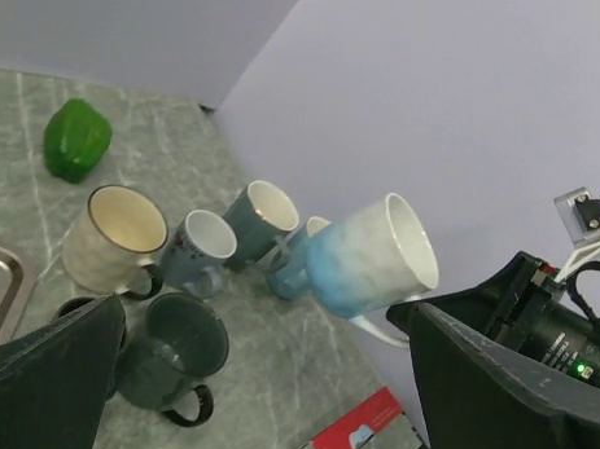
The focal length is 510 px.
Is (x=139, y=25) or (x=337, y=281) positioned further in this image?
(x=139, y=25)

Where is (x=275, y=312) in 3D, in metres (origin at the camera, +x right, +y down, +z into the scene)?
(-0.035, 0.125, 0.711)

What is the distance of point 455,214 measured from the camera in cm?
74.1

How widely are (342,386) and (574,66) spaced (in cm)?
51.2

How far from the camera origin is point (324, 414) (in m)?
0.646

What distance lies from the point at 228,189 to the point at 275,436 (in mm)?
408

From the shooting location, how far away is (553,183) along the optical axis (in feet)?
2.190

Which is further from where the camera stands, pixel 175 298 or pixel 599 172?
pixel 599 172

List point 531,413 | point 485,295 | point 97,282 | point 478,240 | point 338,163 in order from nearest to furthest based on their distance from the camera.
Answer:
point 531,413 → point 485,295 → point 97,282 → point 478,240 → point 338,163

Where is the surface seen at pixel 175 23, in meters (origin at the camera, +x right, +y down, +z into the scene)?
(-0.187, -0.302, 0.771)

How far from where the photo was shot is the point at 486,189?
71.5 cm

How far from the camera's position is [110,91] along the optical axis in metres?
0.791

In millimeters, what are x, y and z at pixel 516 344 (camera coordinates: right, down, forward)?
(148, 82, 345)

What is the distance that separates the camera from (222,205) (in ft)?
2.604

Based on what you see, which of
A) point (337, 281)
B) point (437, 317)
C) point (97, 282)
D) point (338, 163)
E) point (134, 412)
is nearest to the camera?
point (437, 317)

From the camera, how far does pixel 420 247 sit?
0.458m

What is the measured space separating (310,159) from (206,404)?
0.512 m

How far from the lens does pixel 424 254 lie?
1.493 feet

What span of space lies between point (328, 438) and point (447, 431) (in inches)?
19.28

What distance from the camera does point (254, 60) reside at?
0.925 metres

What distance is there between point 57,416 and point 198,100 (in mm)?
887

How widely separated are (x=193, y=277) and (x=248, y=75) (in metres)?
0.478

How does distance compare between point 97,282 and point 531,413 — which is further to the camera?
point 97,282
